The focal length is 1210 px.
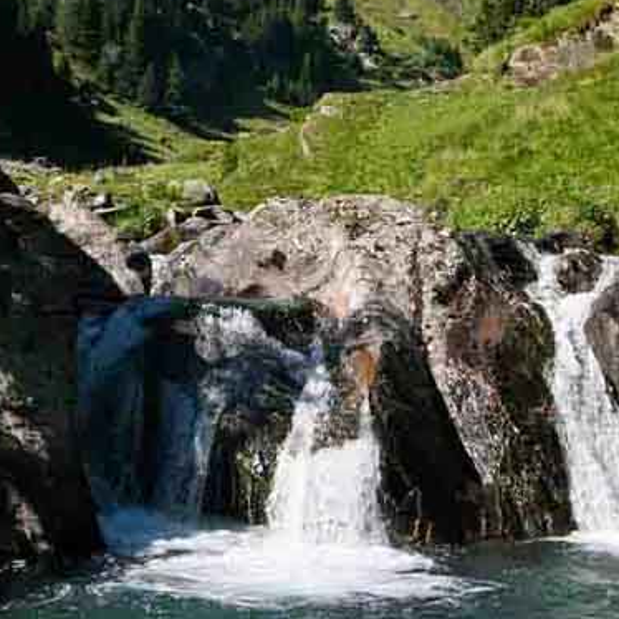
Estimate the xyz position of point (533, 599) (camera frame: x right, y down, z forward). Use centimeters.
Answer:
(368, 476, 1976)

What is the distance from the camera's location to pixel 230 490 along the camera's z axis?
26.2 metres

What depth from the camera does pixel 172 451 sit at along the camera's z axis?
26953mm

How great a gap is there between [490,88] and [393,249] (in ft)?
86.3

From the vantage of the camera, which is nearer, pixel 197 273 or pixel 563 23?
pixel 197 273

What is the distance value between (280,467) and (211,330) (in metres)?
4.11

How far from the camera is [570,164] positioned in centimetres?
4306

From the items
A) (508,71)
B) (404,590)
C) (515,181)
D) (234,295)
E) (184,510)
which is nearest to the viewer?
(404,590)

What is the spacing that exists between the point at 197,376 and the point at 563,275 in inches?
397

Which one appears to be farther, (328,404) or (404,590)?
(328,404)

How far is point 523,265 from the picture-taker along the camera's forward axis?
3182 centimetres

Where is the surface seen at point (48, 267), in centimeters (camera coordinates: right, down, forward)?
(-541, -87, 2529)

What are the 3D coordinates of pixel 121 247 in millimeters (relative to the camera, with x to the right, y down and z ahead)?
(-5765, -1902, 37369)

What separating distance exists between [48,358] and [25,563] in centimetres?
439

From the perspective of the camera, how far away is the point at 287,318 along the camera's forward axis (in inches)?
1140

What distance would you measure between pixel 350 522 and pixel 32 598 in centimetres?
772

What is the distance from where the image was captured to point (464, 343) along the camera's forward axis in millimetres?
28701

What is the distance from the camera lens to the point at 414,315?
29.2m

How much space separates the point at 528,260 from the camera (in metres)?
31.9

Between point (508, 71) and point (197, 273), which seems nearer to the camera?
point (197, 273)

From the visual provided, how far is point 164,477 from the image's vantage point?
26864 mm

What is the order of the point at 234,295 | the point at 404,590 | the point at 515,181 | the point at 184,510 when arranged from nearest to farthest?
1. the point at 404,590
2. the point at 184,510
3. the point at 234,295
4. the point at 515,181

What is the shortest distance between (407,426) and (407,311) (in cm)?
378
